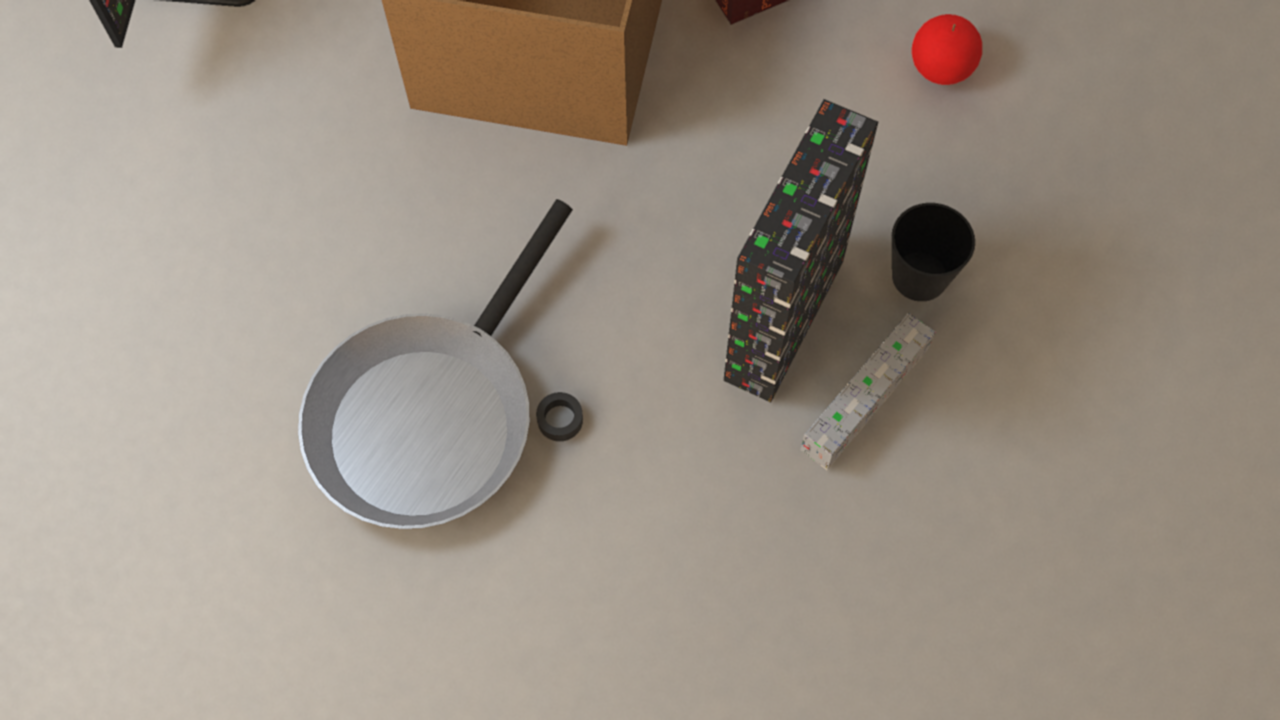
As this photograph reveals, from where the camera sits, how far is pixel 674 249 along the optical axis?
1.696 meters

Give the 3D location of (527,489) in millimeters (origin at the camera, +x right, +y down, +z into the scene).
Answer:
(-118, 136, 1584)

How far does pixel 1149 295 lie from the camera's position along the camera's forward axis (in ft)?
5.475

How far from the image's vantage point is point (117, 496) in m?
1.584

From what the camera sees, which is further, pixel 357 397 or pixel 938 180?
pixel 938 180

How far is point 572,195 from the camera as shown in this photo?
1725mm

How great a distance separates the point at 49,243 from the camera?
1.705 m

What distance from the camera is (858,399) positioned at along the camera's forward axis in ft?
5.156

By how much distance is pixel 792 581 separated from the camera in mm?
1542

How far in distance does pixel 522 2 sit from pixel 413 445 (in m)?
0.580

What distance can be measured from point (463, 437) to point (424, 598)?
0.578ft

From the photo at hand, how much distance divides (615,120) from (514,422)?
370 millimetres

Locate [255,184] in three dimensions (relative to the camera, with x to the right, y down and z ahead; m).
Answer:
(-0.441, -0.201, 1.733)

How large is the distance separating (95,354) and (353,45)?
0.476 m

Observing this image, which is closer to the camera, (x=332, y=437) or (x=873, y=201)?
(x=332, y=437)

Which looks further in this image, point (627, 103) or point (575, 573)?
point (627, 103)

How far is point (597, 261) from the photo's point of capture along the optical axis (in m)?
1.690
